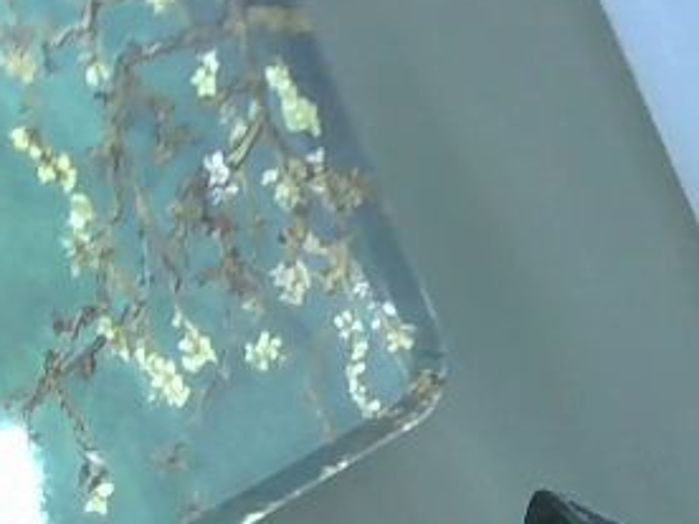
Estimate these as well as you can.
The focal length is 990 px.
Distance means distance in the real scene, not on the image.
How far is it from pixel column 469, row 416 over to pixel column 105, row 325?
23.8 centimeters.
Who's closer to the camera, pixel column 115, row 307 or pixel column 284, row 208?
Pixel column 115, row 307.
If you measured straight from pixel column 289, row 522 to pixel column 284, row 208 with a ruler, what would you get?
16.3 centimeters.
